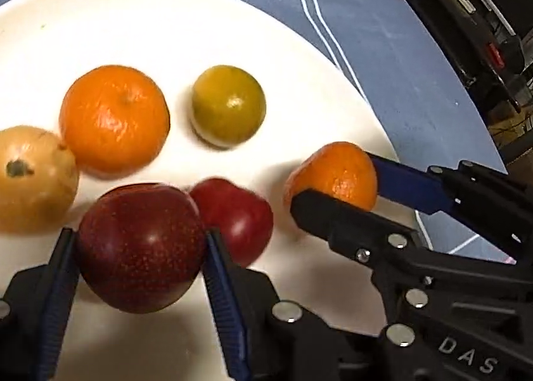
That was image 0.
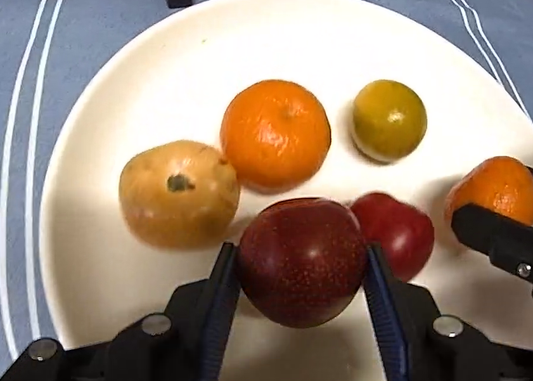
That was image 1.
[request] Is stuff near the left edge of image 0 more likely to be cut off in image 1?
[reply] no
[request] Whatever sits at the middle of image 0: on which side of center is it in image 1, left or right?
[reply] right
